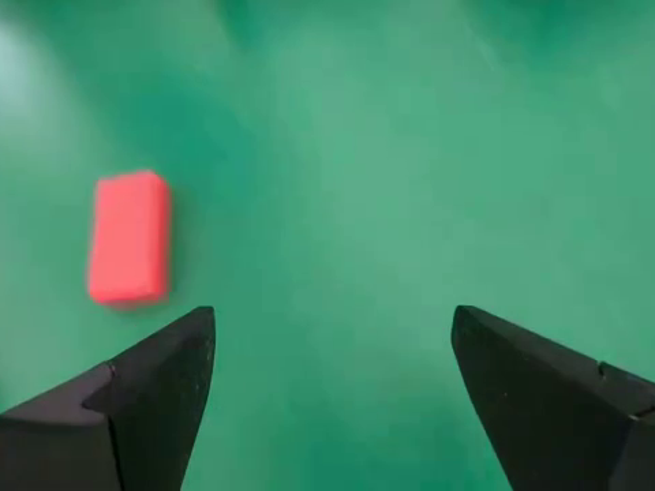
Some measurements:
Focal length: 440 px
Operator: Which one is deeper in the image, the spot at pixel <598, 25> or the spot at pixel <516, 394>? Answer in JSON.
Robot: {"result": "spot at pixel <598, 25>"}
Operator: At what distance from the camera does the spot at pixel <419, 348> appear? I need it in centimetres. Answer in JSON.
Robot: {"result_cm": 16.5}
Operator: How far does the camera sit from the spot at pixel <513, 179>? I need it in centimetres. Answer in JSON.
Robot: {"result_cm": 18.4}
